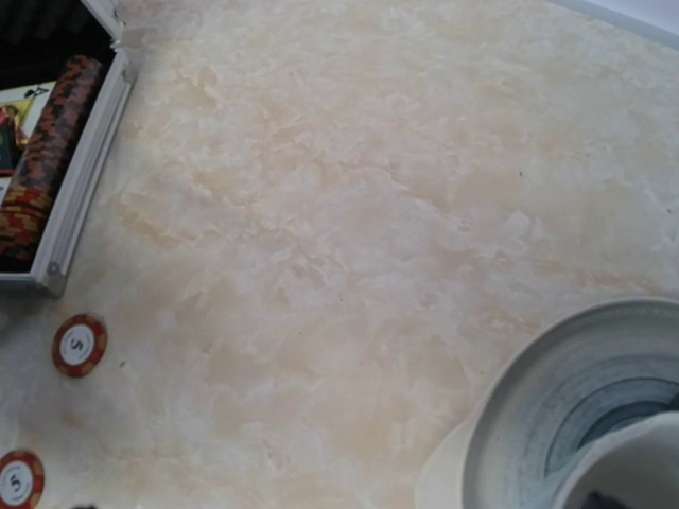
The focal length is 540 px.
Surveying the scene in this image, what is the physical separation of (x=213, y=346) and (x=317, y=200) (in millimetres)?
111

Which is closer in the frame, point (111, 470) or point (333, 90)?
point (111, 470)

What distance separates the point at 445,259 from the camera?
0.308 metres

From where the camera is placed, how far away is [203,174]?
36.7 centimetres

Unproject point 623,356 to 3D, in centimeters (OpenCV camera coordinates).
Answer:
(14.8, 5.2, 25.4)

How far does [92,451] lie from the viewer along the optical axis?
28.9 cm

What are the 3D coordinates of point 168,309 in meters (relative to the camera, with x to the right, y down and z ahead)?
(-0.102, 0.033, 0.323)

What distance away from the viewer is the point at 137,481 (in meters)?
0.277

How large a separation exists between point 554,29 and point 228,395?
34.8 cm

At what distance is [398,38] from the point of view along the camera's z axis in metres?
0.398

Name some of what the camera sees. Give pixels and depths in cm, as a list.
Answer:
- cup [553,391]: 25.2 cm

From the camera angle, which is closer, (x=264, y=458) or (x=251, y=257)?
(x=264, y=458)

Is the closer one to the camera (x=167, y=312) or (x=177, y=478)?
(x=177, y=478)

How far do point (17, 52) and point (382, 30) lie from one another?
313mm

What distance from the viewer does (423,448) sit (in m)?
0.263

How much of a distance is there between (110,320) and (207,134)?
150 millimetres

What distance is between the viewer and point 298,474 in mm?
267

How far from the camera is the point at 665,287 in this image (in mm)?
277
